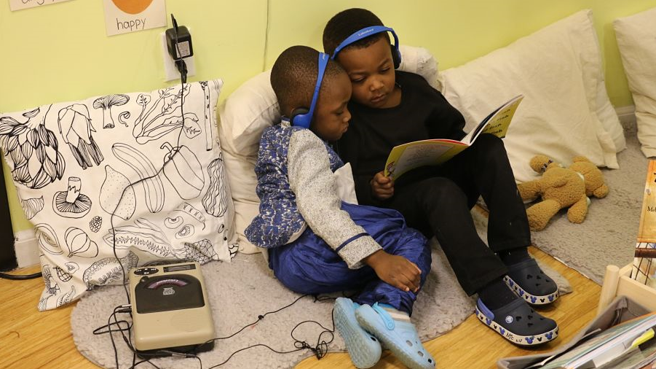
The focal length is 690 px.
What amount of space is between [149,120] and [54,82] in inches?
8.9

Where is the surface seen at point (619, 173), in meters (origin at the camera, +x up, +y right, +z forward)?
(0.04, 0.92, 2.17)

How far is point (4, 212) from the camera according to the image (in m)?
1.64

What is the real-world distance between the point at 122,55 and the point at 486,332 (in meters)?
1.04

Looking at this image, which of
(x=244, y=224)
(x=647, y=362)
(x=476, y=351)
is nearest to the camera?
(x=647, y=362)

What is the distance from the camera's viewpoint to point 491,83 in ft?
6.73

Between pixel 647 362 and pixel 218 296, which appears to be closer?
pixel 647 362

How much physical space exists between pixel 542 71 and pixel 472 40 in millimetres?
234

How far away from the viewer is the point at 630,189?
205cm

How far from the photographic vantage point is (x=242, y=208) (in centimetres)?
180

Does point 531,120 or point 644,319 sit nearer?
point 644,319

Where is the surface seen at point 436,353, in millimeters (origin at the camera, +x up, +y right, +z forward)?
(-352, 227, 1444)

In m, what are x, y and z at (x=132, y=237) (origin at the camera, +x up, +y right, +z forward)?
(-0.12, -0.46, 1.61)

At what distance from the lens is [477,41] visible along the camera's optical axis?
2.17 meters

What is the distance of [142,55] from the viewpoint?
1.64 metres

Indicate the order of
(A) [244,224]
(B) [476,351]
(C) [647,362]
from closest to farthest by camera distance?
(C) [647,362], (B) [476,351], (A) [244,224]

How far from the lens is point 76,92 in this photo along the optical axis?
1.60 metres

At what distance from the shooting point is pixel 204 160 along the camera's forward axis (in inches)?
66.4

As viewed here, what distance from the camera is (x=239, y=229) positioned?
1.80m

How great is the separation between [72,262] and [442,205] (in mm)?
853

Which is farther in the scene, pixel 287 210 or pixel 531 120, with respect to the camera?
pixel 531 120

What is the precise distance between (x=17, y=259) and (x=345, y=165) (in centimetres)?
84

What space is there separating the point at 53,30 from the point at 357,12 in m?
0.70
